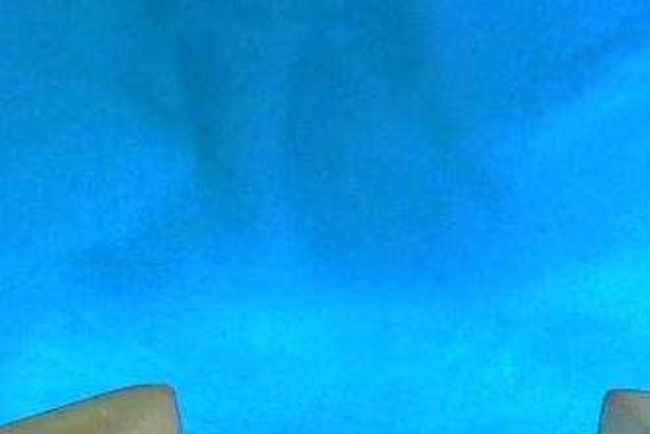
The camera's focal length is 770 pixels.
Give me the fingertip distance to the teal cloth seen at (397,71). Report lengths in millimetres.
62
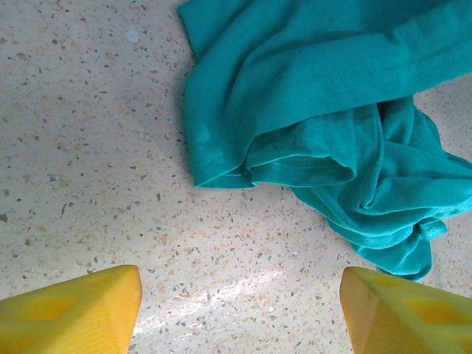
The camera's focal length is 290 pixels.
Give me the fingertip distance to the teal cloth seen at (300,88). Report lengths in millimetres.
106
